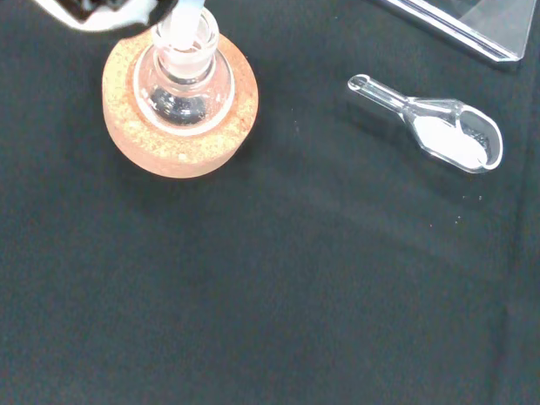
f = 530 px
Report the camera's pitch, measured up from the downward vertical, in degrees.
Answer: 22
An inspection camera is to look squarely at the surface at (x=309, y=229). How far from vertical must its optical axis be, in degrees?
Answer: 0
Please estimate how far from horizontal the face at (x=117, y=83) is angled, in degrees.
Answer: 20
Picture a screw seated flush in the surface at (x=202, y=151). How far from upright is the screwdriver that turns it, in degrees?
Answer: 7
